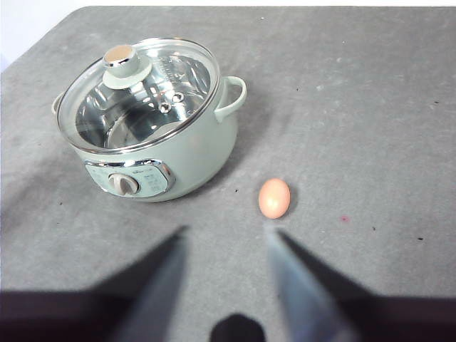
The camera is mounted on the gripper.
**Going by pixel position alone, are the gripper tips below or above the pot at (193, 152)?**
In the image, the gripper tips are below the pot at (193, 152).

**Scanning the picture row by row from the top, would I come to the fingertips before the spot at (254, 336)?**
Yes.

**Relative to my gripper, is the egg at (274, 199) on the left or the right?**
The lateral correction needed for the egg at (274, 199) is to the right.

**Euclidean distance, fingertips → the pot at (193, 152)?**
The distance separating the pot at (193, 152) from the fingertips is 29.9 cm.

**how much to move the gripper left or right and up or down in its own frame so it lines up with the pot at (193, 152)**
The sideways and vertical offset from the gripper's axis to the pot at (193, 152) is 5.2 cm to the left and 6.0 cm down.

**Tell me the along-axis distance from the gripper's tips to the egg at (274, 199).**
The forward offset of the egg at (274, 199) from the gripper's fingertips along the gripper's axis is 26.4 cm.

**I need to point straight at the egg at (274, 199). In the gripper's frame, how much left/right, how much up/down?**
Aligning the claw with the egg at (274, 199) in the tool frame takes 5.5 cm to the right and 11.6 cm down.

